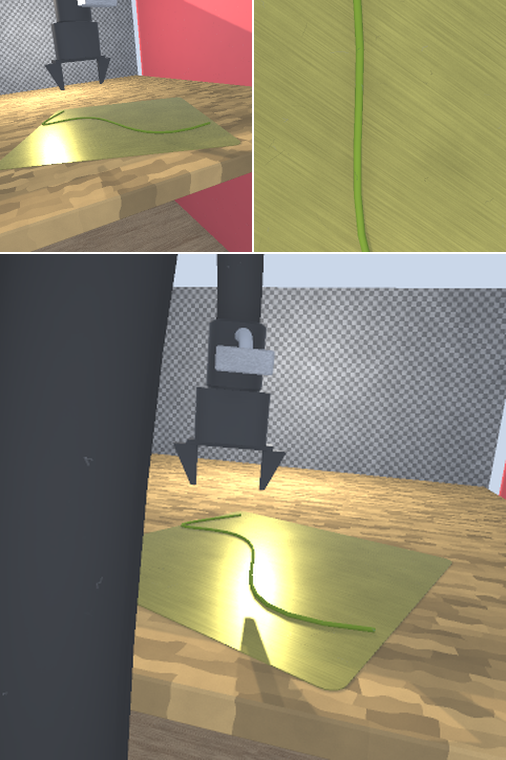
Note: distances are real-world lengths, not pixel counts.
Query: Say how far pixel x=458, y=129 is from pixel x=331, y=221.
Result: Approx. 0.09 m.
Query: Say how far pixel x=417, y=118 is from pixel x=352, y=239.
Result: Approx. 0.08 m.
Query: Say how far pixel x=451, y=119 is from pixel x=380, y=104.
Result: Approx. 0.04 m.
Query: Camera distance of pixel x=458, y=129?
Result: Approx. 0.21 m.
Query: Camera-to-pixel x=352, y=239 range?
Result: Approx. 0.22 m.
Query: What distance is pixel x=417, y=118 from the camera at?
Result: Approx. 0.21 m.
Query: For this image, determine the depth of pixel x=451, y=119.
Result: Approx. 0.21 m.
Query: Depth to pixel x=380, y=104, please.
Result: Approx. 0.21 m.
